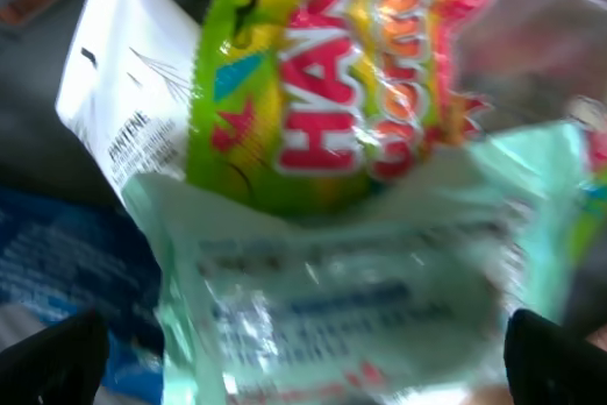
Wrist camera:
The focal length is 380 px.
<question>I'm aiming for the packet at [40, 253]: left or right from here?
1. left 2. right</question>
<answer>1.</answer>
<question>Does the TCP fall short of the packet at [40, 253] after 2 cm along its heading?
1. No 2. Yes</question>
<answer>2.</answer>
